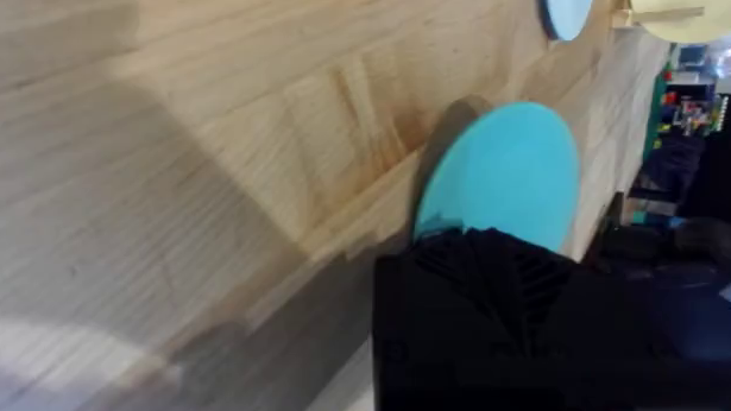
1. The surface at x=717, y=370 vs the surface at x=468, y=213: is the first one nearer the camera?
Yep
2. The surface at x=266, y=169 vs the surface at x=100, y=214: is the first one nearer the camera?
Nope
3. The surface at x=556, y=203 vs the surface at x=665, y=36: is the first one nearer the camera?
Yep
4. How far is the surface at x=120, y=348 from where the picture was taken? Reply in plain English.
The surface at x=120, y=348 has a depth from the camera of 0.098 metres.
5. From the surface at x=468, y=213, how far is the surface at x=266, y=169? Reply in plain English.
The Euclidean distance from the surface at x=468, y=213 to the surface at x=266, y=169 measures 0.106 metres.
